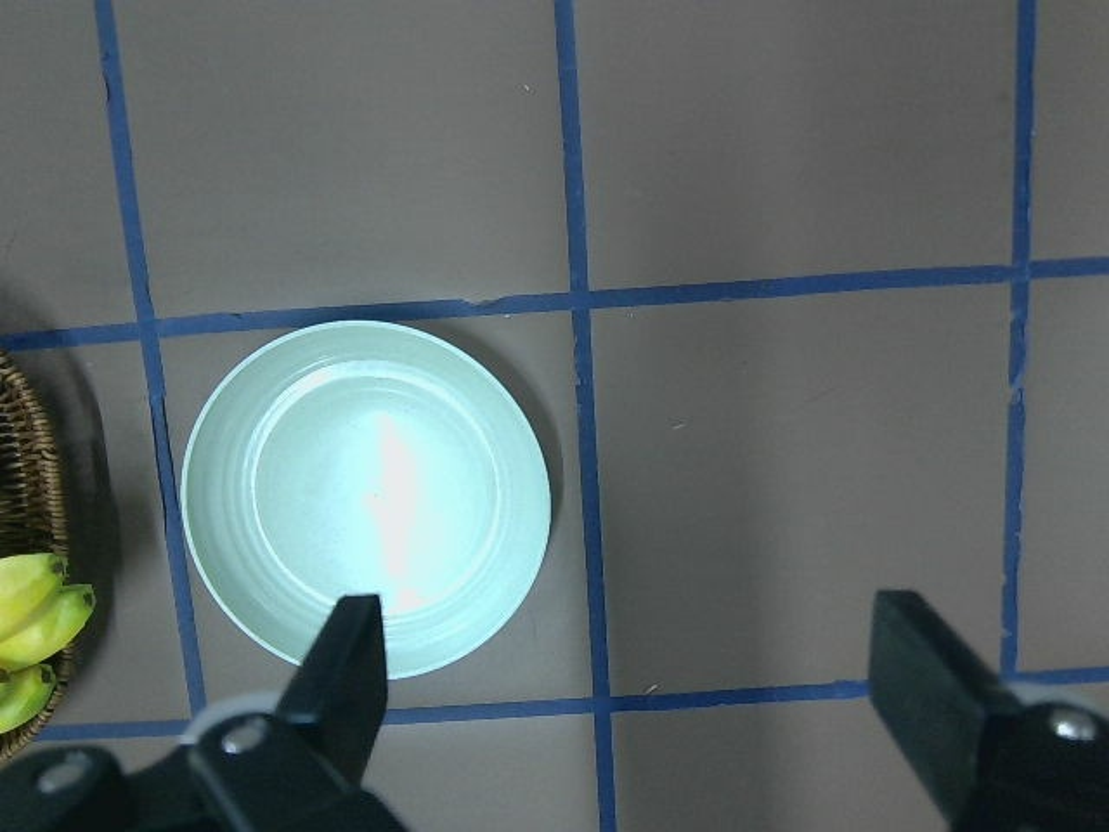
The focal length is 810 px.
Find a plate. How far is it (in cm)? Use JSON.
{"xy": [359, 460], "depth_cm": 45.1}
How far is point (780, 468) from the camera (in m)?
0.457
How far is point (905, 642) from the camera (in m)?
0.130
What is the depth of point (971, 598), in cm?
46.9
